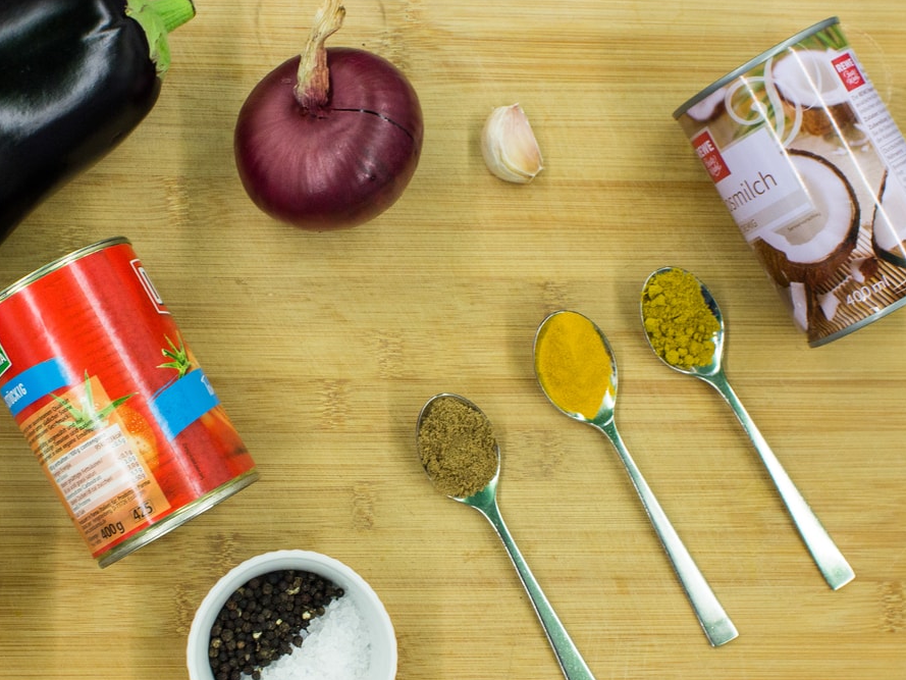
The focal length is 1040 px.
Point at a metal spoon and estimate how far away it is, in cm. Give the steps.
Location: (656, 514)
Edges: (549, 316), (725, 641)
Apparent size = √((725 − 549)² + (641 − 316)²) = 370 px
Real size ≈ 15.6 cm
Distance = focal length × real size ÷ apparent size = 1040 × 15.6 ÷ 370 = 43.8 cm
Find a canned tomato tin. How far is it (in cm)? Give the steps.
Location: (110, 398)
Edges: (37, 270), (180, 522)
Apparent size = √((180 − 37)² + (522 − 270)²) = 290 px
Real size ≈ 10.5 cm
Distance = focal length × real size ÷ apparent size = 1040 × 10.5 ÷ 290 = 37.7 cm
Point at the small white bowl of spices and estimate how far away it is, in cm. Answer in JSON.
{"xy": [292, 655], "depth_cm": 40.6}
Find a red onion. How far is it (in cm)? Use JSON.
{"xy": [329, 133], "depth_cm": 39.8}
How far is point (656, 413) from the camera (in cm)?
44.7
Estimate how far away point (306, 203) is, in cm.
40.6
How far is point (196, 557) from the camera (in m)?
0.43
